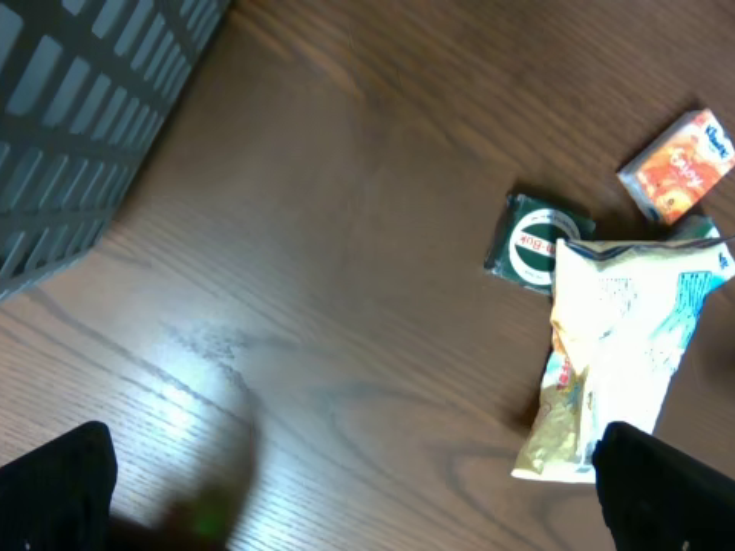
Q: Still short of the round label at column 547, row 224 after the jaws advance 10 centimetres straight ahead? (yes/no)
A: Yes.
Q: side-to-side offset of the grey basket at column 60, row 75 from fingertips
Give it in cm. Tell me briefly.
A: Probably 10.2 centimetres left.
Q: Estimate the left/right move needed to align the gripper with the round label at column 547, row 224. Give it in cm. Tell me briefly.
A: Just about 14.3 centimetres right.
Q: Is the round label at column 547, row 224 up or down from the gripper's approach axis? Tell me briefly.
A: You'd move down.
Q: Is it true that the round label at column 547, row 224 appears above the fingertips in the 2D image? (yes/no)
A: Yes.
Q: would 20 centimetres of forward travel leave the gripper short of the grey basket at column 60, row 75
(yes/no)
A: No.
